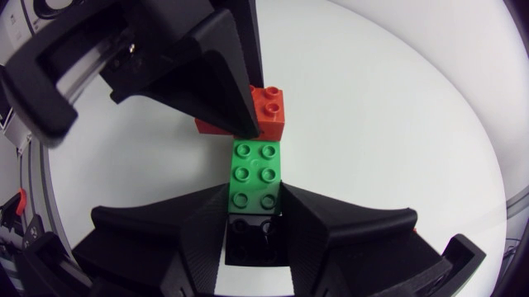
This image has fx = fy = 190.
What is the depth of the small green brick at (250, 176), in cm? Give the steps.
Actual size ≈ 3.2 cm
Opposite edges: (230, 175), (280, 178)
Size in pixels = sqrt((280 - 230)^2 + (178 - 175)^2) = 50 px
Depth = focal length * actual size / size in pixels = 190 * 3.2 / 50 = 12.2 cm
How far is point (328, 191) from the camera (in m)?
0.168
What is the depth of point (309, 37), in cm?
31.5
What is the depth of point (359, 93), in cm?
24.1
